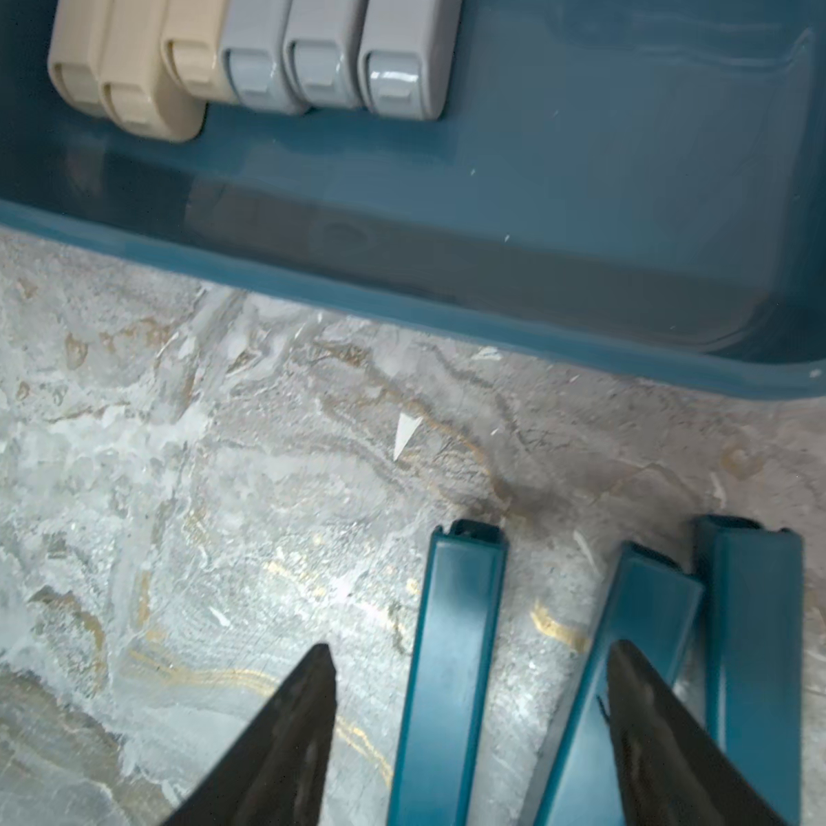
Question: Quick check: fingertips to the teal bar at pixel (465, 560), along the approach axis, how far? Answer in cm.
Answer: Roughly 5.7 centimeters.

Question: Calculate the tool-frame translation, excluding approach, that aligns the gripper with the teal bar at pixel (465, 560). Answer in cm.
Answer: 0.4 centimeters left, 2.6 centimeters down.

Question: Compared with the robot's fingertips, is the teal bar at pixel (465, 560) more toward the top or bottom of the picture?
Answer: Top.

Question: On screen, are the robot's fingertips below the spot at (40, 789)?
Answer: No.

